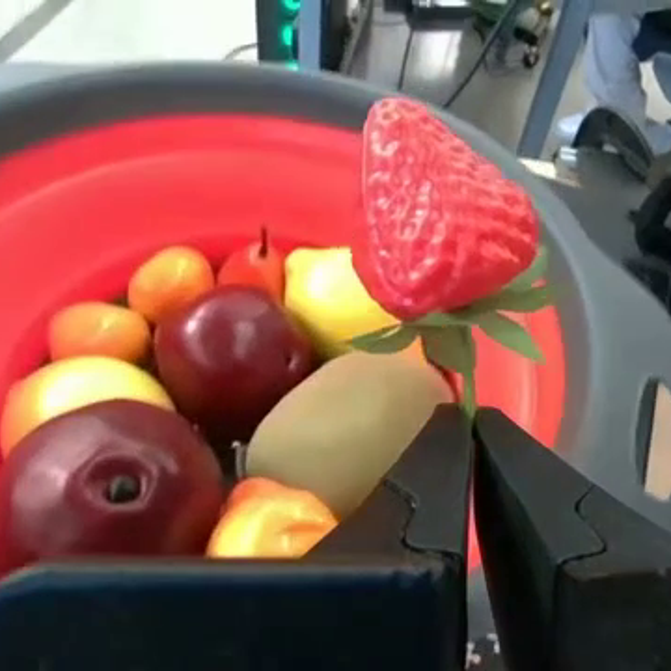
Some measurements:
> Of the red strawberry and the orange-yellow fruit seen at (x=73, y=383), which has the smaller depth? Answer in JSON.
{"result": "red strawberry"}
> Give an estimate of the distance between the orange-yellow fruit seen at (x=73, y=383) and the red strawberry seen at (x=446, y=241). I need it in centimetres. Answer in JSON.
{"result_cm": 11.9}
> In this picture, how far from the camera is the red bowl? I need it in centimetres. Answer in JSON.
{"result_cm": 17.7}
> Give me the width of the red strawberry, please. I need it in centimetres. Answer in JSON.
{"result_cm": 3.1}
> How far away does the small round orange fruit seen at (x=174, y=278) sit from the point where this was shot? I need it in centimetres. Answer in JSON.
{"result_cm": 19.8}
